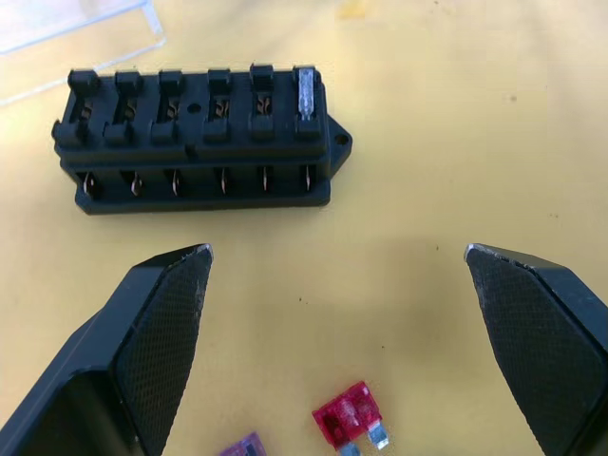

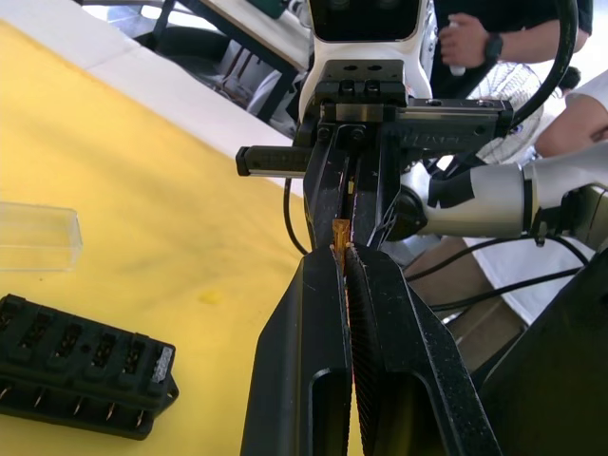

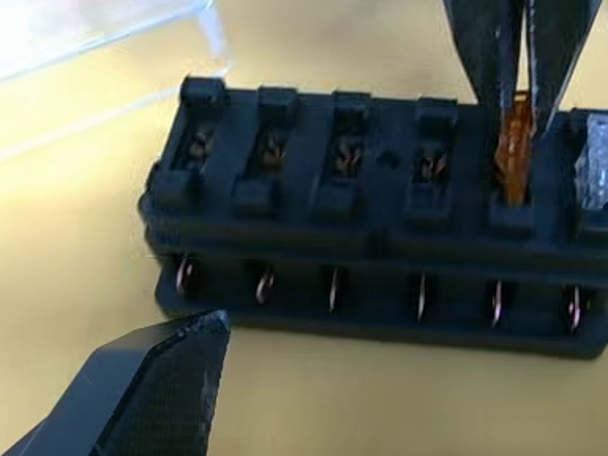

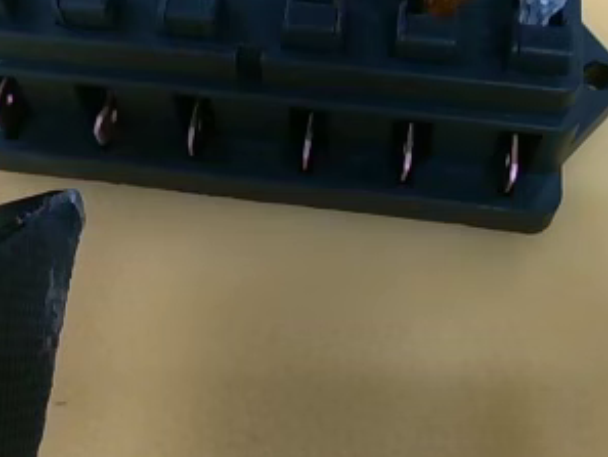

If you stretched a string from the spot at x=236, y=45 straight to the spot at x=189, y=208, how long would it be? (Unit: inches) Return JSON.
{"result_in": 1.3}
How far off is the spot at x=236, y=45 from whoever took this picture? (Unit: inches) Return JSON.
{"result_in": 4.3}
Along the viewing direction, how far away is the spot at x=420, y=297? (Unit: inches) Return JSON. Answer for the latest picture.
{"result_in": 4.9}
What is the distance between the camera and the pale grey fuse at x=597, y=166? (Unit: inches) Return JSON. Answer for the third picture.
{"result_in": 4.4}
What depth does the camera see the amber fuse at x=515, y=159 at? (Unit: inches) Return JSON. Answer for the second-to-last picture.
{"result_in": 4.3}
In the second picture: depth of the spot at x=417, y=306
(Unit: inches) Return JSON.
{"result_in": 2.8}
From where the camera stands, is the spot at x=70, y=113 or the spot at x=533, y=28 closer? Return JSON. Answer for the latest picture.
{"result": "spot at x=533, y=28"}
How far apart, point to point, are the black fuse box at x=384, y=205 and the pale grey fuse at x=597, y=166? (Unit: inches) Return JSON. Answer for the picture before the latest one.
{"result_in": 1.6}
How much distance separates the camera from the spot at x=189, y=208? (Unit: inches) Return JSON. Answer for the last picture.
{"result_in": 5.2}
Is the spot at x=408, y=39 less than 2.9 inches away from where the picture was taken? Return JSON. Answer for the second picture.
{"result": false}
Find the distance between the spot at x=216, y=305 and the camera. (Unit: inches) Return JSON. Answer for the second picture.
{"result_in": 11.2}
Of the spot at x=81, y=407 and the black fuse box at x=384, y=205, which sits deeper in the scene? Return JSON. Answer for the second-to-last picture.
{"result": "black fuse box at x=384, y=205"}
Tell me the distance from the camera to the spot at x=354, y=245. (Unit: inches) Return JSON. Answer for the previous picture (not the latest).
{"result_in": 4.6}
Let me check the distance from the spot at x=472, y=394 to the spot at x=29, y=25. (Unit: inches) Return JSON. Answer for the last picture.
{"result_in": 3.2}
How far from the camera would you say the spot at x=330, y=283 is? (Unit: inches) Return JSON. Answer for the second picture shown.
{"result_in": 2.9}
